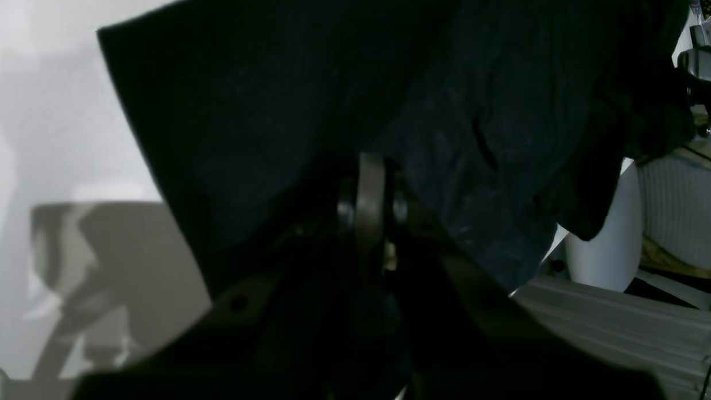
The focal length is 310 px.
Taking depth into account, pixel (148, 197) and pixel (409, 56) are 14 centimetres apart.
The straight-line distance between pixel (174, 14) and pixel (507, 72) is 19 centimetres.
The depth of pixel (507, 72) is 20 centimetres.
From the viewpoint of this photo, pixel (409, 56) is 16 centimetres away.
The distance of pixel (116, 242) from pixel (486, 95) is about 20 centimetres.
